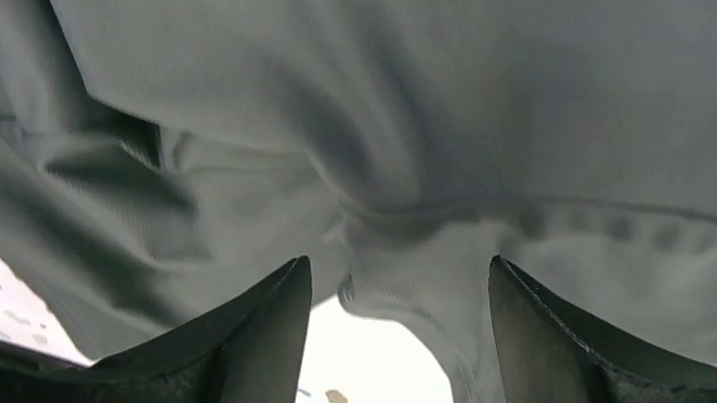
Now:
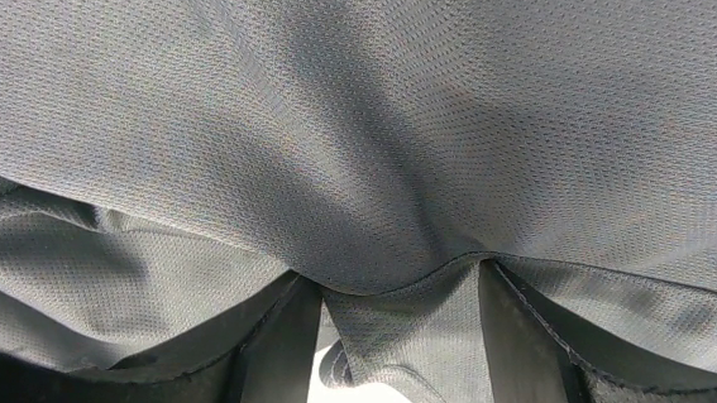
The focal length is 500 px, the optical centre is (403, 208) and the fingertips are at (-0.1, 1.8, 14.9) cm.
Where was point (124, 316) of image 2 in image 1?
[176, 246]
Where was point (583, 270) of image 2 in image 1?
[571, 204]
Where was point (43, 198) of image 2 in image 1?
[122, 134]
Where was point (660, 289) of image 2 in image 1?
[636, 216]
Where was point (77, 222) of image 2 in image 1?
[145, 161]
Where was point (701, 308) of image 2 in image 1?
[672, 230]
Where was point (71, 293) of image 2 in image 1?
[137, 221]
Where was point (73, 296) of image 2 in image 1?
[138, 224]
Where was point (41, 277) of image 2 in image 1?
[114, 203]
